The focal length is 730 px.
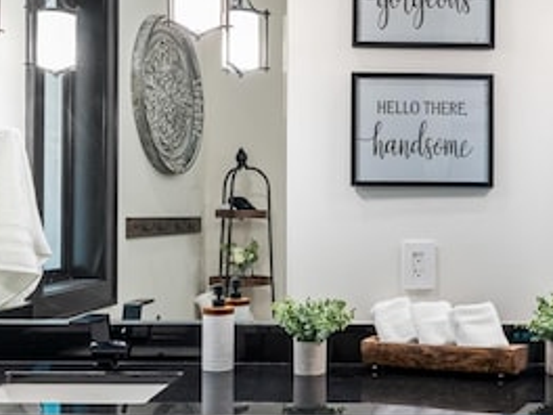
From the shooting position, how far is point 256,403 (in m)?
1.55

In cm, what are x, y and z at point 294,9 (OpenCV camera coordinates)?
(5, -53, 199)

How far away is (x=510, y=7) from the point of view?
189 cm

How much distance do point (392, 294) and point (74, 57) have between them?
107 cm

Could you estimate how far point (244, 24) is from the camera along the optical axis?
2003 mm

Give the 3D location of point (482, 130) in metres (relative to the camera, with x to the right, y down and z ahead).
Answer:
(0.54, -0.20, 1.88)

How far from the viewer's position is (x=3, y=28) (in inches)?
83.6

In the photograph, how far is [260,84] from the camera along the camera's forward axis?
2.01 meters

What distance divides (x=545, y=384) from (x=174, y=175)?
3.61ft

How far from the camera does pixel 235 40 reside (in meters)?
2.00

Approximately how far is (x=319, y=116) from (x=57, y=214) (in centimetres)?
75

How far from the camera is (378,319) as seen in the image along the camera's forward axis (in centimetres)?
185

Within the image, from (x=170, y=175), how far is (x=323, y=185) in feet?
1.34

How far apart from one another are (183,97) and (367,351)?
84 centimetres

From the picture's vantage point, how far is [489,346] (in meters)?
1.71

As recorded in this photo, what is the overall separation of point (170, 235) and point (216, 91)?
0.40 metres

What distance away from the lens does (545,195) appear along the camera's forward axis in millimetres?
1865

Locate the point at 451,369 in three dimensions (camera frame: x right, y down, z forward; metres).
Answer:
(0.43, 0.40, 1.74)
